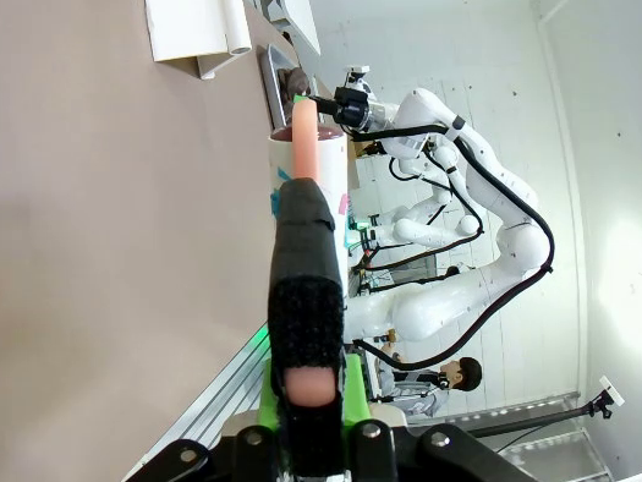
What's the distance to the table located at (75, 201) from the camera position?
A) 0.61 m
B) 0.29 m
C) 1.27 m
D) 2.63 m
B) 0.29 m
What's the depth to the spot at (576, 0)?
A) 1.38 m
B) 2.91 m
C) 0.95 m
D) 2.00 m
B) 2.91 m
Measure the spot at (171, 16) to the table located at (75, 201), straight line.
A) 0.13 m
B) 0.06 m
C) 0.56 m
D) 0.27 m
D) 0.27 m
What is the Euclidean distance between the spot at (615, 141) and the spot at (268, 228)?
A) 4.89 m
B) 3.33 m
B) 3.33 m
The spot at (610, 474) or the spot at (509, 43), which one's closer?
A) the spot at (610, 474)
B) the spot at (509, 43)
A) the spot at (610, 474)
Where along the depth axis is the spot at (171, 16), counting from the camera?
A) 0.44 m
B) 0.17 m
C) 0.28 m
A) 0.44 m
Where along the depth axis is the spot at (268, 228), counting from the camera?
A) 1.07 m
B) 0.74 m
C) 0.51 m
B) 0.74 m
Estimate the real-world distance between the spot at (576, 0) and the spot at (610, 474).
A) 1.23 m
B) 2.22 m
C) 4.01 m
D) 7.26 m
C) 4.01 m
